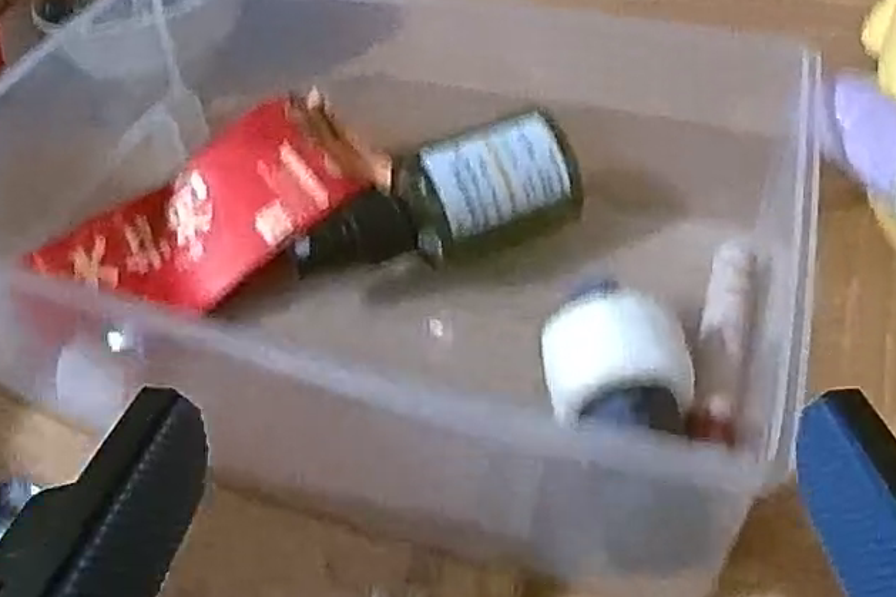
what depth is the red packet at
Roughly is fine. 30 cm
Find the true width of the dark green bottle. Roughly is fine. 4 cm
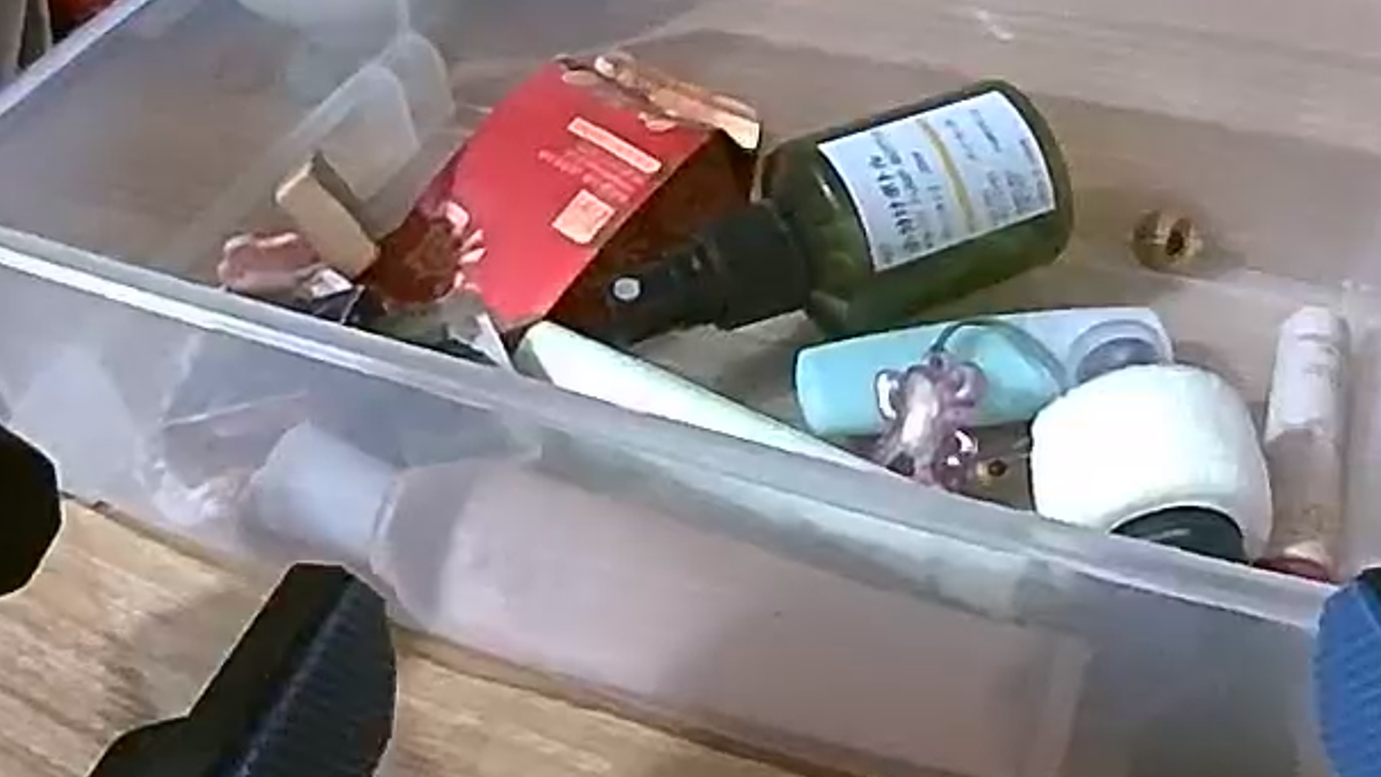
what depth is the dark green bottle at
Roughly is fine. 27 cm
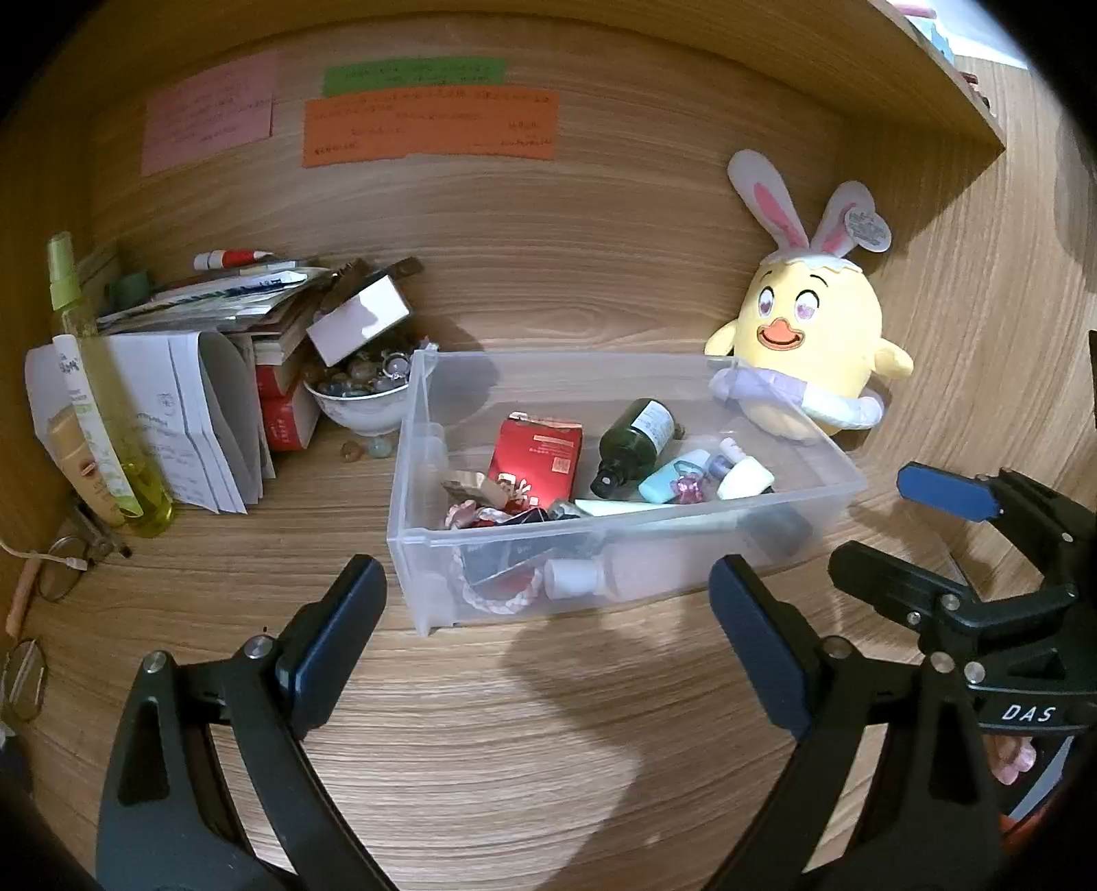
what depth is the red packet at (535, 459) at
Roughly is fine. 27 cm
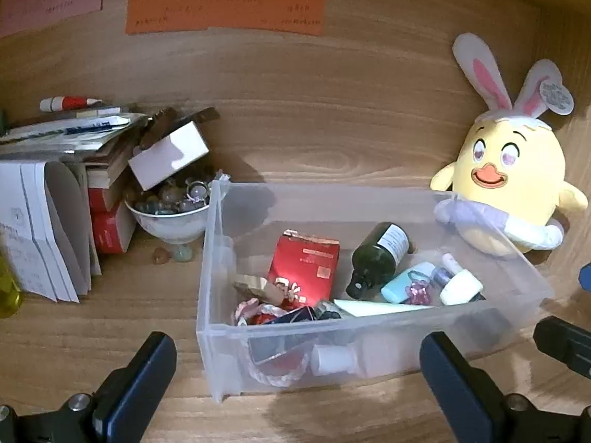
what depth is the dark green bottle at
Roughly is fine. 27 cm
